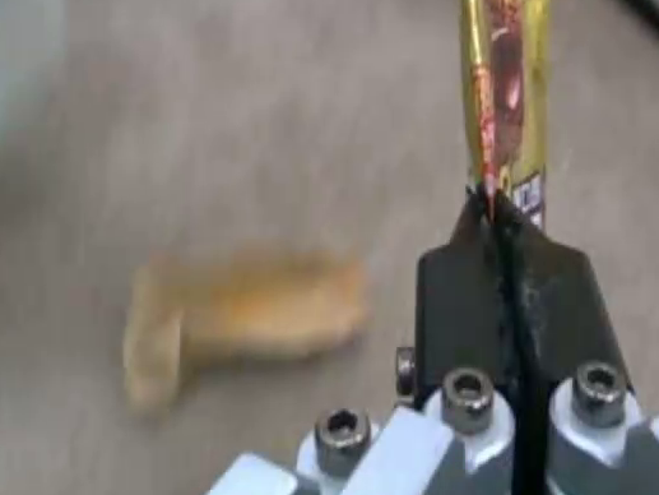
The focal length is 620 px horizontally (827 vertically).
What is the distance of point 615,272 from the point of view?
0.578m

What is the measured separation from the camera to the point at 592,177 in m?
0.655

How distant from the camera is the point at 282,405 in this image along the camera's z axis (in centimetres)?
42.0

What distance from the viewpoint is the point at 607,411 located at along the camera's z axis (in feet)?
0.284

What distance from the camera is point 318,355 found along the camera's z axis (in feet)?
1.452

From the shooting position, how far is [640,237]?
61.2 centimetres

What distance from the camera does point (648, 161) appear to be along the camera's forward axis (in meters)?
0.701

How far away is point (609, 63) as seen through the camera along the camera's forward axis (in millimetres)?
829

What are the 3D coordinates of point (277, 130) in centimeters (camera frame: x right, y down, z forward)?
(-4.5, -8.1, 59.0)

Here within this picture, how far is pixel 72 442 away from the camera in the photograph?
389mm
